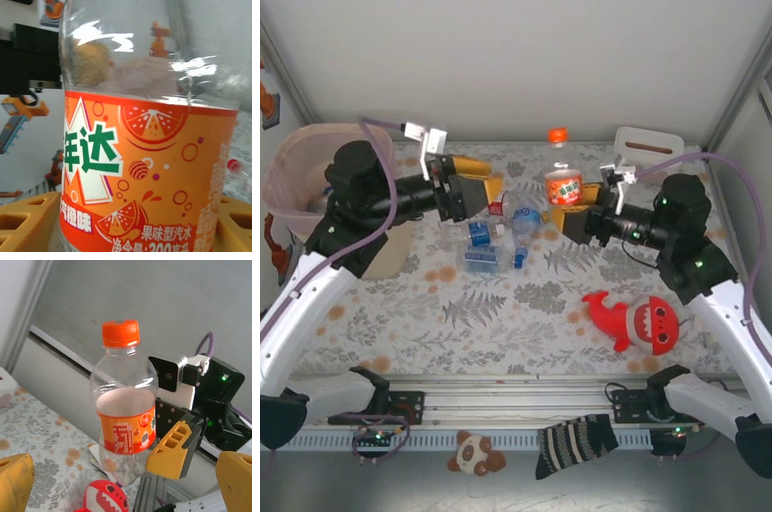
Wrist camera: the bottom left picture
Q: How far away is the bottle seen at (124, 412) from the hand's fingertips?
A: Roughly 78 millimeters
